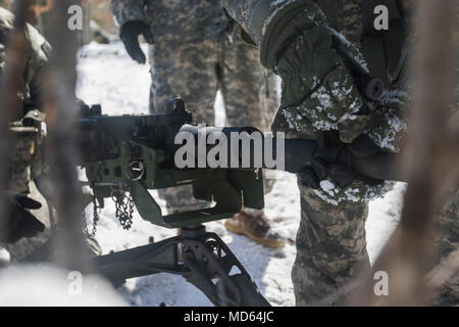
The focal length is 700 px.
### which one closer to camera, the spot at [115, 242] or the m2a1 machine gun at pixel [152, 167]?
the m2a1 machine gun at pixel [152, 167]

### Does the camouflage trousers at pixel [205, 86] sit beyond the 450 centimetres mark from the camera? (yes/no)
no

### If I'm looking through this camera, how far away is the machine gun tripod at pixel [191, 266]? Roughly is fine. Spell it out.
one hundred thirty-three centimetres

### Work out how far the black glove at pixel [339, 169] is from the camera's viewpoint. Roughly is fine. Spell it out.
one hundred eight centimetres

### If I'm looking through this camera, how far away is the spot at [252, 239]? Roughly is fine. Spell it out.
two hundred twenty-one centimetres

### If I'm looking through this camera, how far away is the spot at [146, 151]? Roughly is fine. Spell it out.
one hundred twenty-six centimetres

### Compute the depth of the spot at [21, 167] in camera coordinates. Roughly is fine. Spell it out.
one hundred seventy-eight centimetres

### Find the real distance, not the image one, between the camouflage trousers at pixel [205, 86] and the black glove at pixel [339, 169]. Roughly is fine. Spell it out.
one hundred twenty-one centimetres

